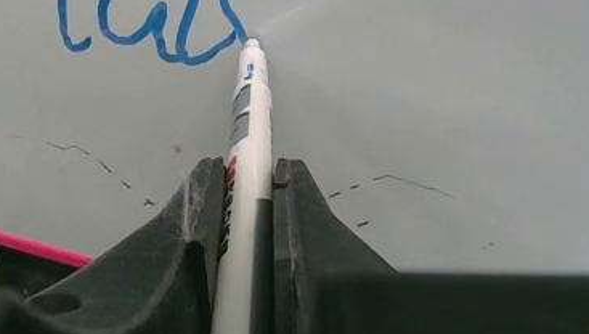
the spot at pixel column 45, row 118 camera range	23.8 cm.
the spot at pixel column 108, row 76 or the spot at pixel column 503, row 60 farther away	The spot at pixel column 108, row 76.
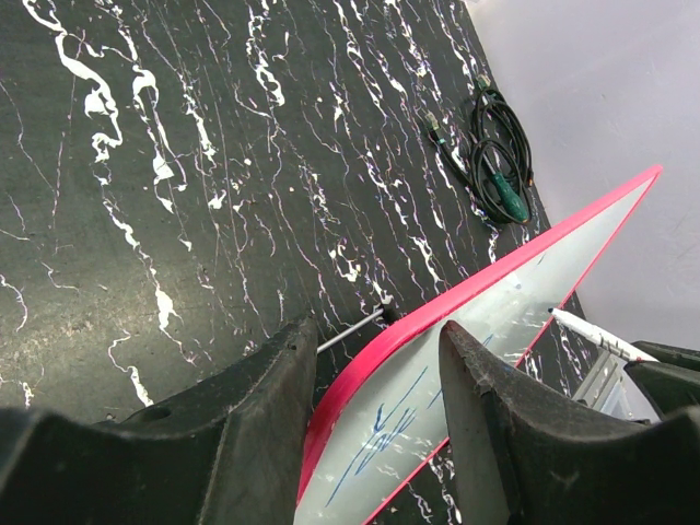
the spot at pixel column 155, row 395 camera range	32.9 cm.
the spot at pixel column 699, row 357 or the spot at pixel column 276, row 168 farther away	The spot at pixel column 276, row 168.
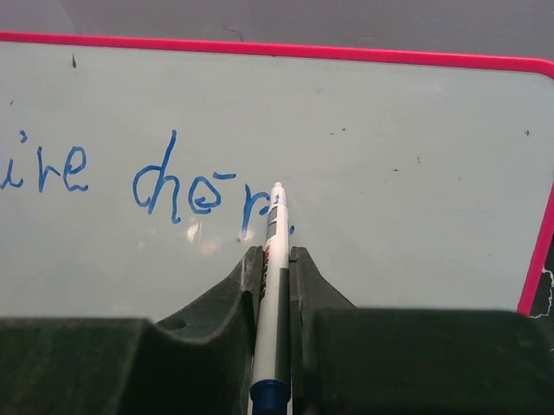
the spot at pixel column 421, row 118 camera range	17.8 cm.
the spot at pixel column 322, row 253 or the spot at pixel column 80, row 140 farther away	The spot at pixel column 80, row 140.
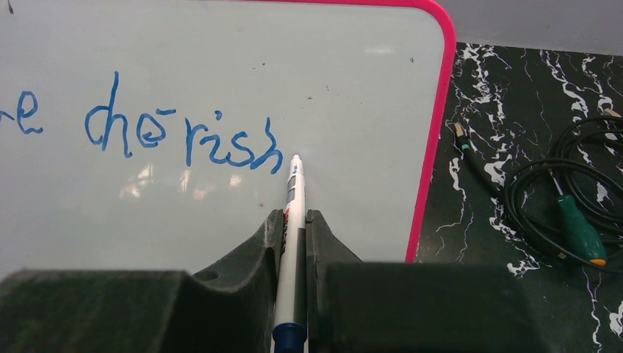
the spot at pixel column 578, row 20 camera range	52.0 cm.
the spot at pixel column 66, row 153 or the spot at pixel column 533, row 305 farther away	The spot at pixel column 533, row 305.
